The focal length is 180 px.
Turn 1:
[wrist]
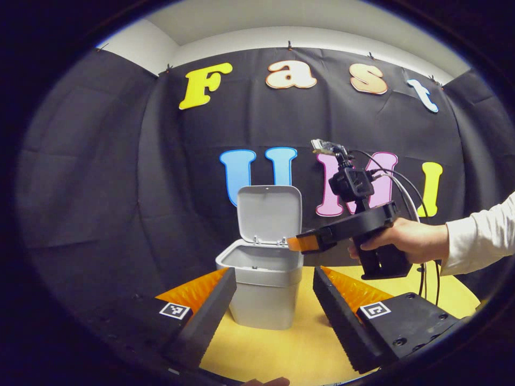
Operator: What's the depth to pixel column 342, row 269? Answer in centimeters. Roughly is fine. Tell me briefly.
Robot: 70 centimeters, roughly.
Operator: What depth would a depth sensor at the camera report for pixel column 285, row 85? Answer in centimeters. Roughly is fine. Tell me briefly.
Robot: About 64 centimeters from the camera.
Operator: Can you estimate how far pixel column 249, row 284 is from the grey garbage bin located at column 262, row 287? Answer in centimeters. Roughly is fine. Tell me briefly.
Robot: approx 3 centimeters
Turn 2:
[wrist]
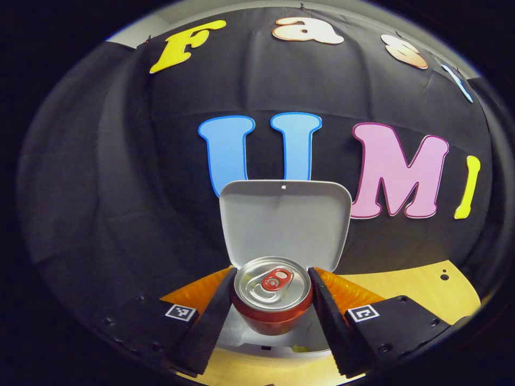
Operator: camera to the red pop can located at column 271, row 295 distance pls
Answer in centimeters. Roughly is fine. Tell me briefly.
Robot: The depth is 9 centimeters.
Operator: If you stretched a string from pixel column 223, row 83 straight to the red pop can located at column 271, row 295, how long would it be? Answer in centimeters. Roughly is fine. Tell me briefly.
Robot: ~55 centimeters
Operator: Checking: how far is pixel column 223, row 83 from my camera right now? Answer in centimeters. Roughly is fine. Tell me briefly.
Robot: Approximately 41 centimeters.
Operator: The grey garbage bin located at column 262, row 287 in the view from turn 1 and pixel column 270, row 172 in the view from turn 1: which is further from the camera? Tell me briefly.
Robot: I'd go with pixel column 270, row 172 in the view from turn 1.
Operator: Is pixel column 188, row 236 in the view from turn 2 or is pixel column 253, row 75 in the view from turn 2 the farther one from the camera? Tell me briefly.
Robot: Pixel column 188, row 236 in the view from turn 2 is deeper.
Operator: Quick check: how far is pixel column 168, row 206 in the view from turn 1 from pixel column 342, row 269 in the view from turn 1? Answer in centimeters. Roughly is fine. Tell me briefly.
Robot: Best guess: 97 centimeters.
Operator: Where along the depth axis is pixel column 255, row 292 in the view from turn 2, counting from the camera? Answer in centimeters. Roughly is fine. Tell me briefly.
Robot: Somewhere near 10 centimeters.
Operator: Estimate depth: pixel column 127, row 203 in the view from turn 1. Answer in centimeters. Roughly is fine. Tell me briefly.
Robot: Roughly 68 centimeters from the viewpoint.
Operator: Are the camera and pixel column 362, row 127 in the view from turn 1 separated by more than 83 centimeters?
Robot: No.
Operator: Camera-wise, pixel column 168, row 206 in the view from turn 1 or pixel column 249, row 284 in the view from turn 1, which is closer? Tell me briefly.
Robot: Looks like pixel column 249, row 284 in the view from turn 1.
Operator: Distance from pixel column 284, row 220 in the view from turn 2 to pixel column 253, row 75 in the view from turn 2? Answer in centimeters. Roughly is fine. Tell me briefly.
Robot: Estimated: 45 centimeters.
